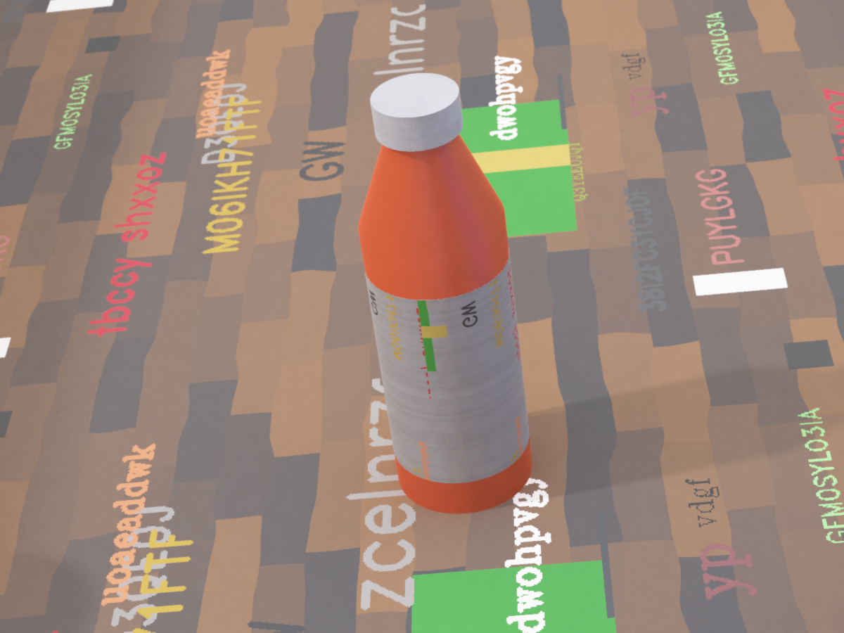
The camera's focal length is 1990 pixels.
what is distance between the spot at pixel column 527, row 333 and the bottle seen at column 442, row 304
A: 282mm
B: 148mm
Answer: B
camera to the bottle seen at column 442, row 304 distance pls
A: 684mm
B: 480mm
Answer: A
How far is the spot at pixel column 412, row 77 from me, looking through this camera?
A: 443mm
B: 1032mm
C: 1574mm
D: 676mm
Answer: D
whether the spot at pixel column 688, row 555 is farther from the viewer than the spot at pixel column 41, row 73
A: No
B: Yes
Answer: A
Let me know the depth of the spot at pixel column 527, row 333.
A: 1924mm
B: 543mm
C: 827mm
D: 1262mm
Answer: C
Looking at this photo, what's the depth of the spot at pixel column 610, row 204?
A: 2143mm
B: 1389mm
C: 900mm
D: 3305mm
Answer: C
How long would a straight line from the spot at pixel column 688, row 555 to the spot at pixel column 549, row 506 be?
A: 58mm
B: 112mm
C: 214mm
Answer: A
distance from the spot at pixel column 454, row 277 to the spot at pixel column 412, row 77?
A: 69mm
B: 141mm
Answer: A
